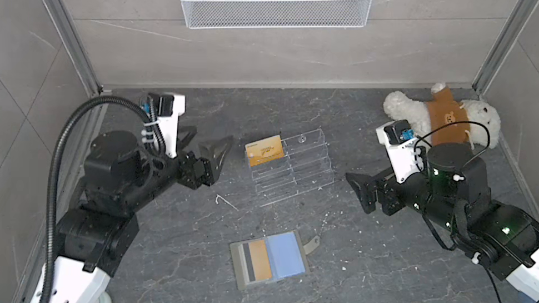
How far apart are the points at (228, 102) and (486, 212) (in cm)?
79.5
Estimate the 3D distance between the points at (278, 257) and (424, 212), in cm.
38.5
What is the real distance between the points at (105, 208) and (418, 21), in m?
0.911
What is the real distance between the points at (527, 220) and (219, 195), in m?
0.665
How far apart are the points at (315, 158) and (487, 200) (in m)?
0.507
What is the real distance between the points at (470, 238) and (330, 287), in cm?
42.2
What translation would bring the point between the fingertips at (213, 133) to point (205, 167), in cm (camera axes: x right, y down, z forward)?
0.1, 4.7, -8.7
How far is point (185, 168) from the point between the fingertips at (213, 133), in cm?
10.7
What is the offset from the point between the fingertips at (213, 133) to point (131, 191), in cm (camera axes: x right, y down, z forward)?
-8.9, 7.3, -14.3
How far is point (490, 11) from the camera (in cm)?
106.8
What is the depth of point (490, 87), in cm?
125.2
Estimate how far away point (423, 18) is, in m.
1.077
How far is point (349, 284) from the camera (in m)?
0.862
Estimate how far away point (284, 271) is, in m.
0.875
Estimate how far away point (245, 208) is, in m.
0.976
